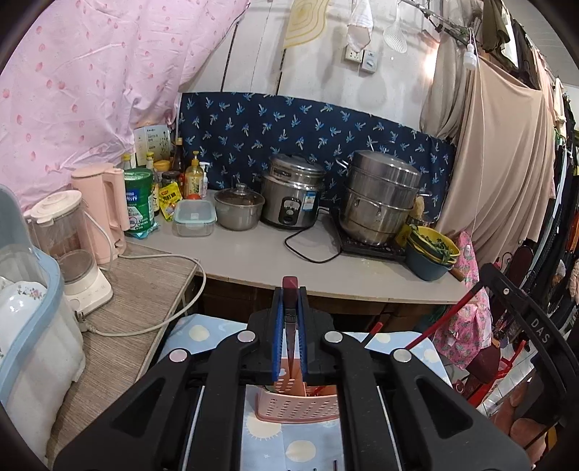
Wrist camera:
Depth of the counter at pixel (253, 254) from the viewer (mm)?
689mm

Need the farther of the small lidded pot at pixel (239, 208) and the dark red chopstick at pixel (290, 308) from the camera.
The small lidded pot

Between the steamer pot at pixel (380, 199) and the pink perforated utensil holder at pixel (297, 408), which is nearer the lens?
The pink perforated utensil holder

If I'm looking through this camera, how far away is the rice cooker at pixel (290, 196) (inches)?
31in

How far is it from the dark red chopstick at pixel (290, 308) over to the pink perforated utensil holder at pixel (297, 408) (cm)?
26cm

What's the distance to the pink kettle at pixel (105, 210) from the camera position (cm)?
40cm

